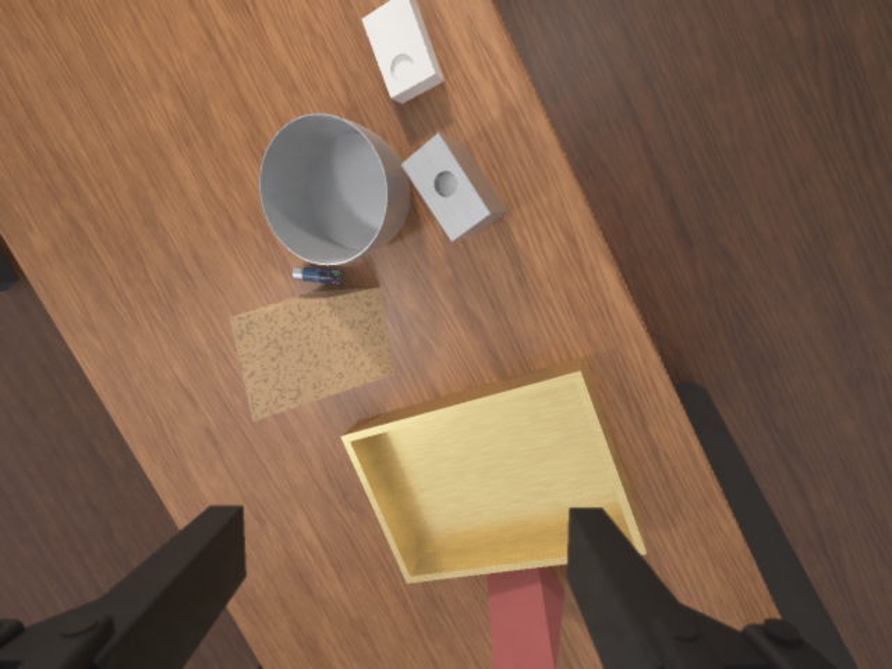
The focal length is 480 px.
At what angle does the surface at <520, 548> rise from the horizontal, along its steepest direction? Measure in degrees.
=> 90 degrees
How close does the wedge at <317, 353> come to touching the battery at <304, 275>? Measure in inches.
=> 0.2 in
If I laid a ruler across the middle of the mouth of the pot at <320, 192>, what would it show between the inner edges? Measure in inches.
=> 4.5 in
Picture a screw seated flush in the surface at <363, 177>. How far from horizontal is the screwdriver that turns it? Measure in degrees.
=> 90 degrees
